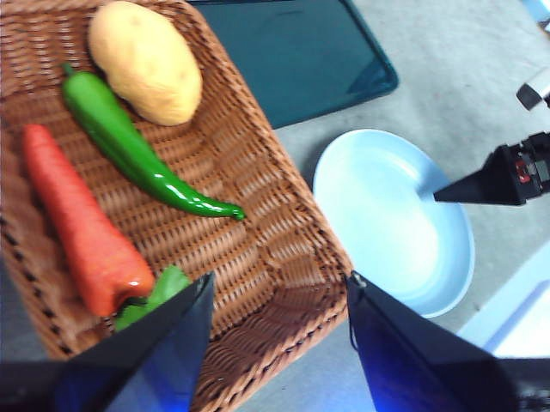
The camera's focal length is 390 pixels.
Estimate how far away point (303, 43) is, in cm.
46.3
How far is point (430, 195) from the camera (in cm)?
45.6
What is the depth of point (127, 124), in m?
0.29
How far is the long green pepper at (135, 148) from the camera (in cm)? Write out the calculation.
True span ≈ 14.4 cm
Edge pixels: (63, 82), (210, 217)
Span in pixels = √((210 − 63)² + (217 − 82)²) = 200 px
Depth = focal length × true span ÷ span in pixels = 390 × 14.4 ÷ 200 = 28.1 cm
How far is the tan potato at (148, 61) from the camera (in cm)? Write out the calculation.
True span ≈ 6.6 cm
Edge pixels: (111, 86), (184, 38)
Span in pixels = √((184 − 111)² + (86 − 38)²) = 87 px
Depth = focal length × true span ÷ span in pixels = 390 × 6.6 ÷ 87 = 29.6 cm
